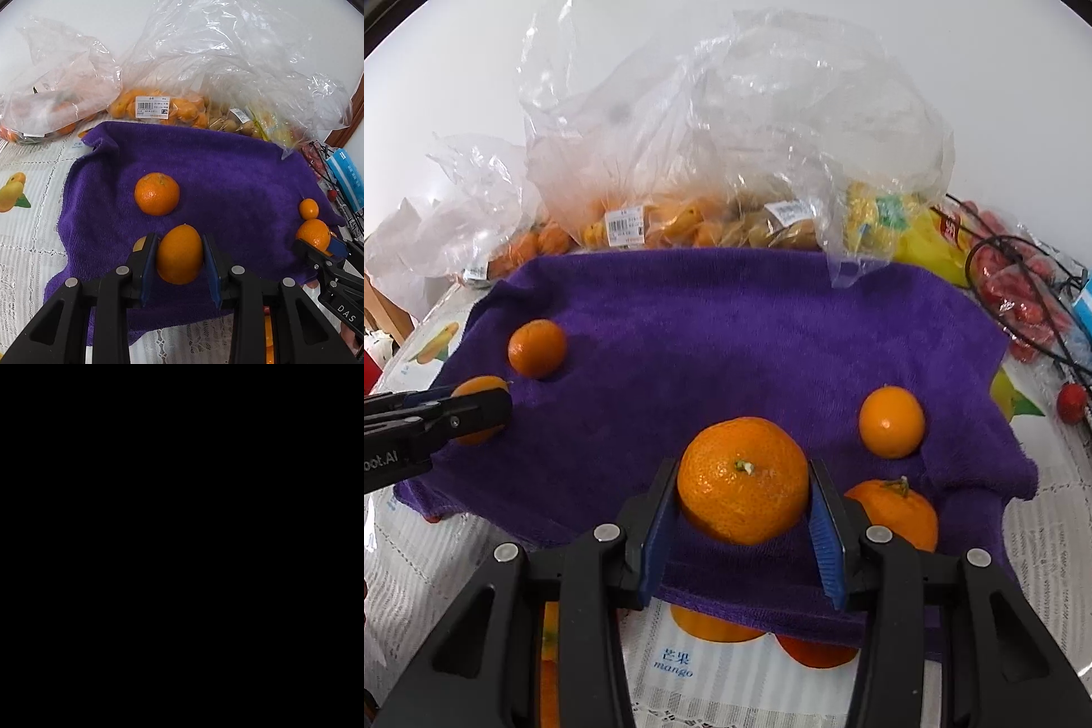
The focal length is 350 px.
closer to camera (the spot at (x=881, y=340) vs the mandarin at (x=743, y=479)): mandarin at (x=743, y=479)
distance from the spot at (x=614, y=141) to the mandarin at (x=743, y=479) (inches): 10.2
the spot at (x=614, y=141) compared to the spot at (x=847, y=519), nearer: spot at (x=847, y=519)
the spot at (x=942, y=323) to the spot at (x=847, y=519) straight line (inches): 5.7
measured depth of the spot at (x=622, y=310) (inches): 10.0
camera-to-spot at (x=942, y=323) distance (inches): 6.7
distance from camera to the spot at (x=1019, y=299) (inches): 7.4
